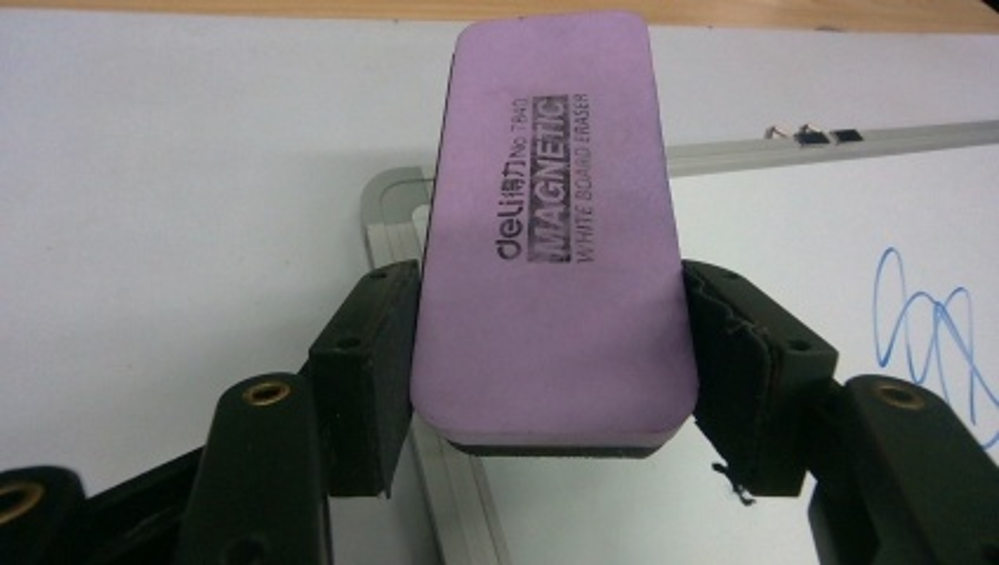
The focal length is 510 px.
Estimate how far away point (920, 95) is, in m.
0.329
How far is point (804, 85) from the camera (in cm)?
30.8
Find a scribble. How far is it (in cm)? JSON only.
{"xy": [924, 311], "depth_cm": 21.6}
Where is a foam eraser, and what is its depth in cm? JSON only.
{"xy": [552, 356], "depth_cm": 9.0}
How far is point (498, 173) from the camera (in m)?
0.112
